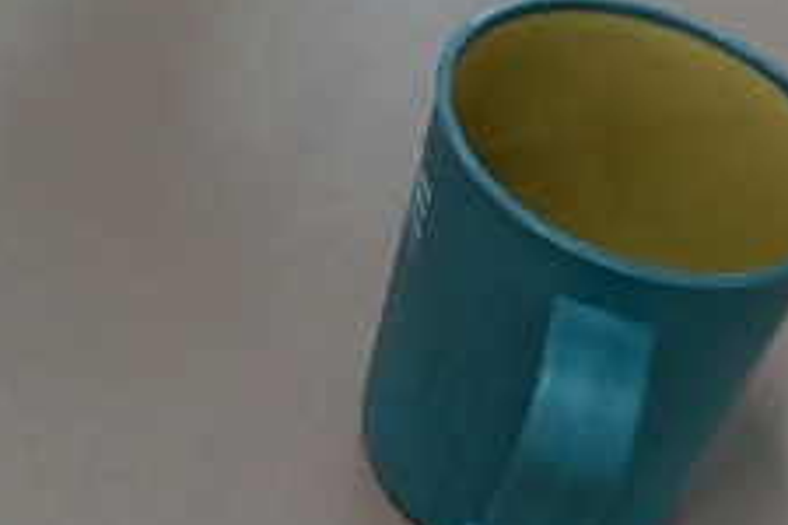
Q1. How wide is the cup at (600,306), so I know how far to open the claw? Roughly is fine.
A1. 7 centimeters.

Q2. Roughly how long would you say the cup at (600,306) is? Roughly is fine.
A2. 12 centimeters.

